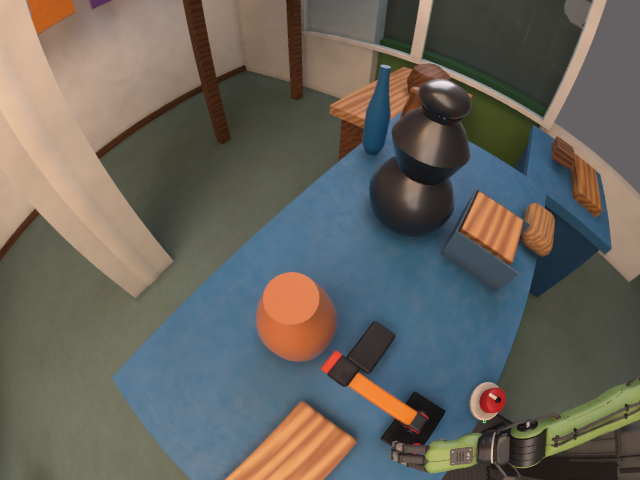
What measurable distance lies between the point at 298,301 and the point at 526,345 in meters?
1.652

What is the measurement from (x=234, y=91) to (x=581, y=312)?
13.524 feet

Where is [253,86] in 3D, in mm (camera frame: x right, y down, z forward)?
(-814, -1878, 2913)

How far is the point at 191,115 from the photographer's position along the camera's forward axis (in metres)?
2.582

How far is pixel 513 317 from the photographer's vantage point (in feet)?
2.141

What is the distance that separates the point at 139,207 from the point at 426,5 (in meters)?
2.747

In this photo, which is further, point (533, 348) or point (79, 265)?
point (79, 265)

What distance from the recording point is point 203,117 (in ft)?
8.325

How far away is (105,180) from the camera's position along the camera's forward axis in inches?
36.94

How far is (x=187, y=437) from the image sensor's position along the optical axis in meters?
0.484

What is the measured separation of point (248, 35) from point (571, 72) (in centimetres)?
346.0

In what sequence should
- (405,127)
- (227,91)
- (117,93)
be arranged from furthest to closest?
(227,91) > (117,93) > (405,127)

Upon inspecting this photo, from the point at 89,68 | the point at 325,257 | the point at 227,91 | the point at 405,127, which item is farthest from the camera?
the point at 227,91

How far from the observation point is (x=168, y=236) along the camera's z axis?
66.91 inches

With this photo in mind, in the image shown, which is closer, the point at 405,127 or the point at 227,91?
the point at 405,127

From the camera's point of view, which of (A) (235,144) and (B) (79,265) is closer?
(B) (79,265)

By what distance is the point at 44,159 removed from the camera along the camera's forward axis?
0.629 metres

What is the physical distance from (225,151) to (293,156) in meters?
0.614

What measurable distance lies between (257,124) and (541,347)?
294.6cm

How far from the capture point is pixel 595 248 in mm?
936

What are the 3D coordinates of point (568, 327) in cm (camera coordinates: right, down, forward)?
(177.4, 62.5, 130.4)

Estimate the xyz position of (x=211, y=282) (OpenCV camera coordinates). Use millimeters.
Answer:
(-304, 119, 718)

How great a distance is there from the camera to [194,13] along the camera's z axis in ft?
4.106
